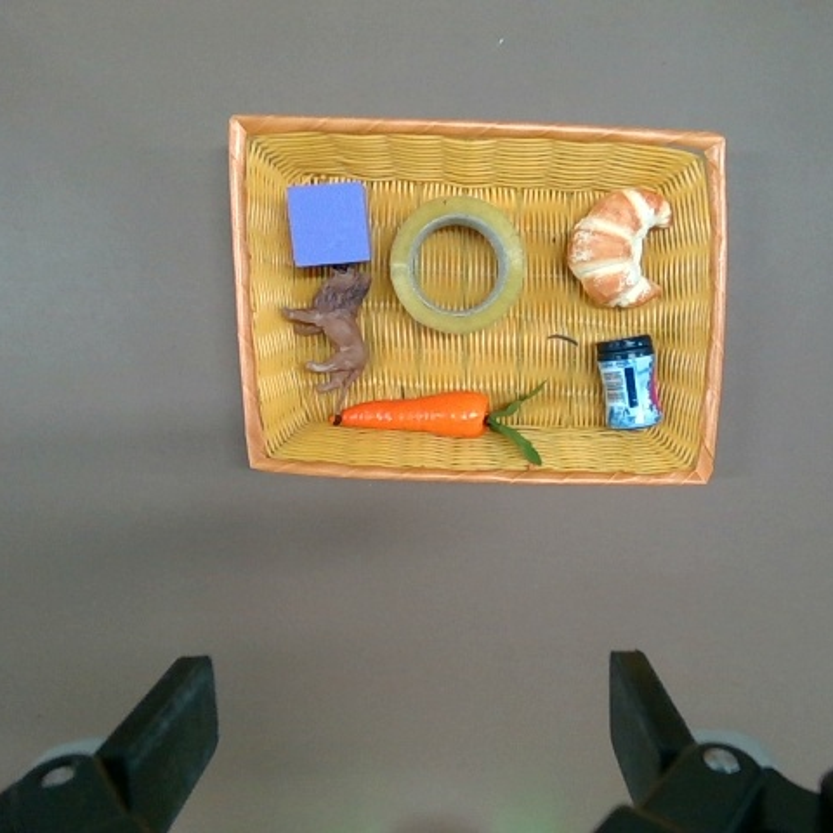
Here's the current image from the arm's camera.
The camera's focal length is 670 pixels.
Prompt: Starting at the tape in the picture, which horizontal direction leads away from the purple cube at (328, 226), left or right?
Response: right

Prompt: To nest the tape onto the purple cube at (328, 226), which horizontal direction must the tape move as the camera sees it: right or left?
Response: left

